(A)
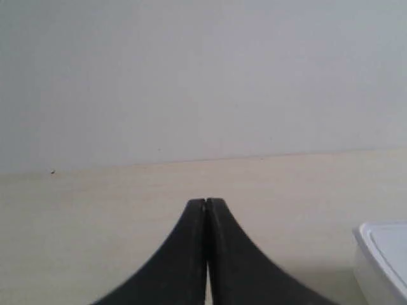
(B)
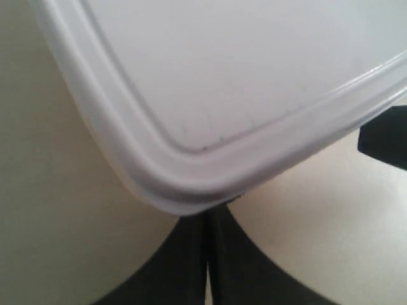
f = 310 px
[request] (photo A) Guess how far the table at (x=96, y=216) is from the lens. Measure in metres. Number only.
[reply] 0.518
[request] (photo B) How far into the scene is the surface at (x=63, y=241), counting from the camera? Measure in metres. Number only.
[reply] 0.133
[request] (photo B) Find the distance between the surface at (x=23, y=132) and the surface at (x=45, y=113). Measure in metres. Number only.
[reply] 0.013
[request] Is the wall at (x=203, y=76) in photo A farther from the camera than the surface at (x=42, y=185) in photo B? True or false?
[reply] True.
